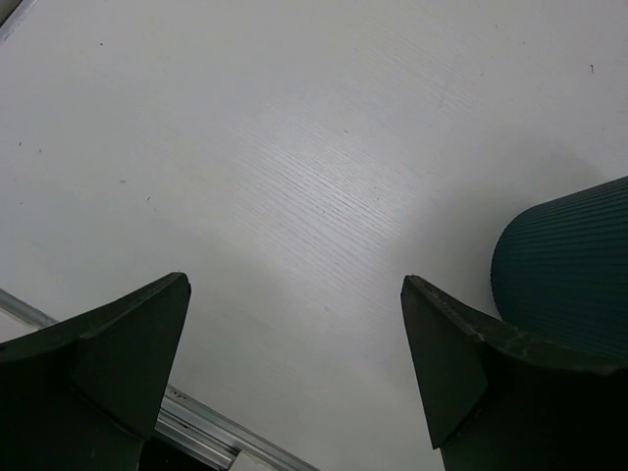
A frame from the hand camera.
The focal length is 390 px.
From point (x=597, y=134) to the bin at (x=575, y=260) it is 23.8 cm.
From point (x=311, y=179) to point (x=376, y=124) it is 8.9 cm.
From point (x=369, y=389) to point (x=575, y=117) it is 37.5 cm.
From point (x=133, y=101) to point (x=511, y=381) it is 38.1 cm.
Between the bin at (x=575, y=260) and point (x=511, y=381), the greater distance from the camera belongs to the bin at (x=575, y=260).
